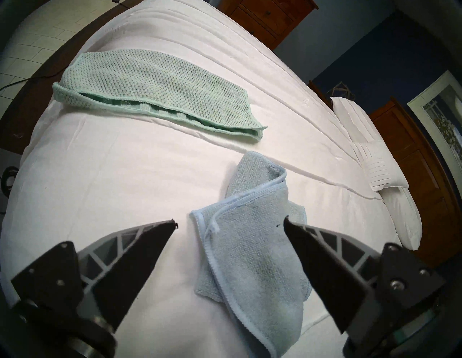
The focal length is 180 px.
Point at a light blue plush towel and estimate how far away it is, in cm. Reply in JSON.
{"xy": [250, 250], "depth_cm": 14.1}
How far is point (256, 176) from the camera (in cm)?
18.3
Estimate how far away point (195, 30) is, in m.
0.37
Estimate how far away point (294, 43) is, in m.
1.96
